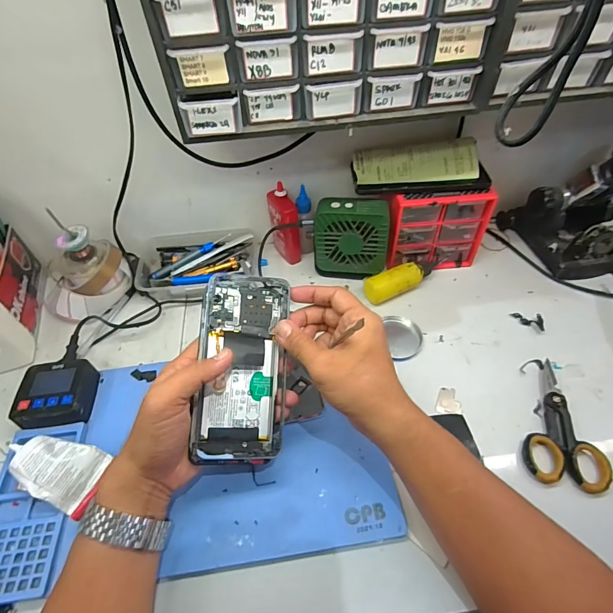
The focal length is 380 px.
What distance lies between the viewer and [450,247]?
1.748 ft

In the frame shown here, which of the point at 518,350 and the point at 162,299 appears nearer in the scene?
the point at 518,350

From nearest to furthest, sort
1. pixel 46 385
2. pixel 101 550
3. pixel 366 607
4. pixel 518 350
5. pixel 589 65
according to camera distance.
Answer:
pixel 101 550 → pixel 366 607 → pixel 589 65 → pixel 46 385 → pixel 518 350

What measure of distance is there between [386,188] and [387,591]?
41.9 centimetres

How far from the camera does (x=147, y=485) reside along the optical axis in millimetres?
299

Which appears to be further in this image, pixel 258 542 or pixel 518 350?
pixel 518 350

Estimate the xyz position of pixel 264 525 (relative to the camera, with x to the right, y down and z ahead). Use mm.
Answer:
(-39, 201, 351)

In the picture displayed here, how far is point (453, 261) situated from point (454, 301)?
73 mm

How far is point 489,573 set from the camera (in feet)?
0.909

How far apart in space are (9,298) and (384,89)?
486mm

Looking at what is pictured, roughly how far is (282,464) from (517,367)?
0.295 metres

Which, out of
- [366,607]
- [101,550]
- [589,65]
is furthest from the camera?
[589,65]

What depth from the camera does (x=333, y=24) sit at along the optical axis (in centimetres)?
31.0

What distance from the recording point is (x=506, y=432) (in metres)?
0.404

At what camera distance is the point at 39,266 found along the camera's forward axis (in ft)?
1.842

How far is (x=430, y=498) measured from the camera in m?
0.295

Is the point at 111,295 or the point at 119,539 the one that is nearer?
the point at 119,539

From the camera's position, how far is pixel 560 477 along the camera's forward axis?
0.369 metres

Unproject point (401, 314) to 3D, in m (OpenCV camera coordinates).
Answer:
(0.128, 0.011, 0.517)

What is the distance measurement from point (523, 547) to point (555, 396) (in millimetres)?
199

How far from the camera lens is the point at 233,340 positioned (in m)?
0.347

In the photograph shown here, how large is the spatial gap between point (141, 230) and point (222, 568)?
17.31 inches

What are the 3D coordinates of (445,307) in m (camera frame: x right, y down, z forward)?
(0.187, 0.001, 0.515)
